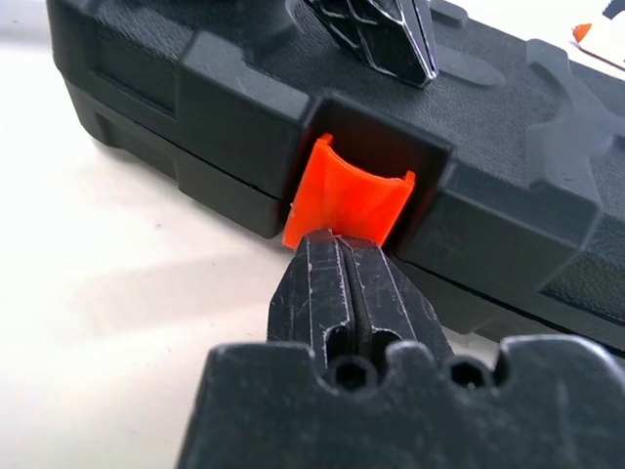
Please tell me the depth of the orange latch at (346,201) as seen from the camera. Tell me briefly.
Answer:
It's roughly 9.5cm from the lens.
Q: distance between pixel (470,127) and the orange latch at (346,201)? Tell me briefly.
Answer:
About 4.3cm.
For this image, determine the depth of pixel (383,449). Tell me briefly.
Answer:
The depth is 4.2cm.
Please compute the straight-line distance between pixel (50,15) and pixel (134,126). Tell me briefly.
Answer:
About 3.6cm apart.
Is the camera closer to pixel (103,112) than to pixel (314,119)? Reply YES or NO.
Answer:
NO
Distance of pixel (50,15) from the lens? Tell me briefly.
Answer:
Estimated at 11.0cm.
Can you tell how far pixel (134,126) is from the camera? Tell me briefly.
Answer:
Roughly 12.2cm from the viewpoint.
